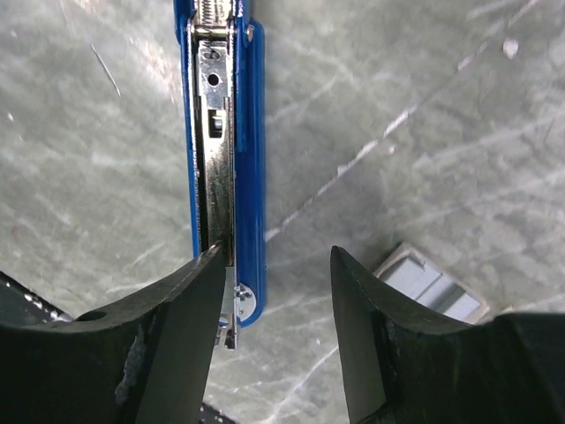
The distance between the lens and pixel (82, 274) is 18.9 cm.
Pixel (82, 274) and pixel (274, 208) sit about 11.3 cm from each other.
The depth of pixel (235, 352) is 21.1 cm.
